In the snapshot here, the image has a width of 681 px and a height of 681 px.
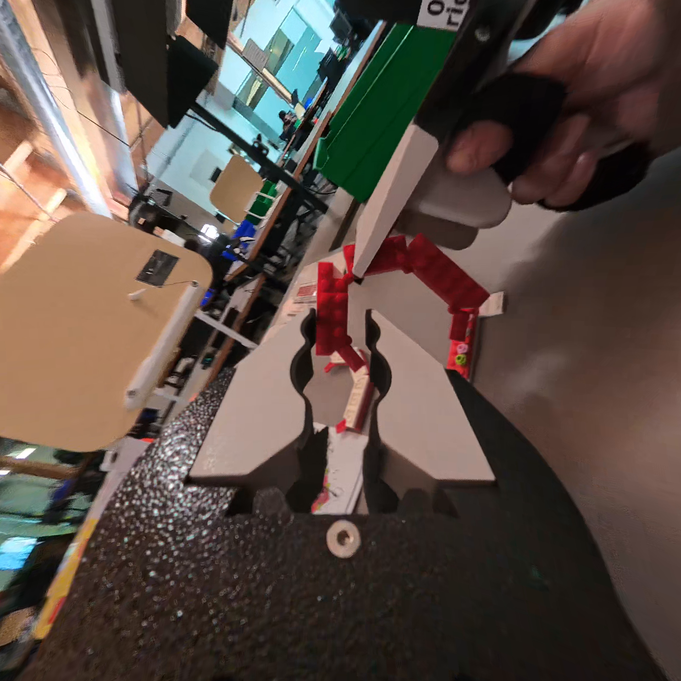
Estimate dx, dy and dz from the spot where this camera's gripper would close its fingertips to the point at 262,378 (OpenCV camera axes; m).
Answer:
(-0.025, 0.027, -0.062)

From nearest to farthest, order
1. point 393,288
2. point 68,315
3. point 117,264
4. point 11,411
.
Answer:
point 393,288 → point 11,411 → point 68,315 → point 117,264

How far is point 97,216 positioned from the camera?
469 mm

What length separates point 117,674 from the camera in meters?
0.04

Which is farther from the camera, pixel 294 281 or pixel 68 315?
pixel 294 281

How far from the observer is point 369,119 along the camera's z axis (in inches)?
16.33

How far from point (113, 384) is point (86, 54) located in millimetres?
3850

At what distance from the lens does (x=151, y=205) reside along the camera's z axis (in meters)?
1.41

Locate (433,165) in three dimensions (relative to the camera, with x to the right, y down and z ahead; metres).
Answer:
(0.042, -0.079, 0.129)

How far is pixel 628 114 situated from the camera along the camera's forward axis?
12.6 cm

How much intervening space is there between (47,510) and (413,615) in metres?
6.69

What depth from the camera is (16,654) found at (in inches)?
104.93

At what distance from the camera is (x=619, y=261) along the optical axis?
152 millimetres

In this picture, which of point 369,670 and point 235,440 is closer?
point 369,670

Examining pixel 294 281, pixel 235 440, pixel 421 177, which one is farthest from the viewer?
pixel 294 281

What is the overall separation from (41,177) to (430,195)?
632.8cm

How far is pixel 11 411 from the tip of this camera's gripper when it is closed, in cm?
43.8

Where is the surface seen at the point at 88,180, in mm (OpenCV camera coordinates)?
(-3361, -2137, 3805)

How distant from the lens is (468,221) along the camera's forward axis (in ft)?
0.44

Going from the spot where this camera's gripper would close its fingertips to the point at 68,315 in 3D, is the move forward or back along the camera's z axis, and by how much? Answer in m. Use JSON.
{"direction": "forward", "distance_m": 0.245}

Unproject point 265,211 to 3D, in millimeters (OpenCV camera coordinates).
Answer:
(-529, -914, 2025)

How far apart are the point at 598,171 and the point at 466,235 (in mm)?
64

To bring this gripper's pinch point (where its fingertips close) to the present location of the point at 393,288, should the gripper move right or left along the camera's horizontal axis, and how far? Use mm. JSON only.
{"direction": "right", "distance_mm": 57}

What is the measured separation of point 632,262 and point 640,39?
0.300 ft

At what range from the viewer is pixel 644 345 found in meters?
0.13

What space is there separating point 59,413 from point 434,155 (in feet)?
1.57

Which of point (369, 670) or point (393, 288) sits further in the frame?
point (393, 288)
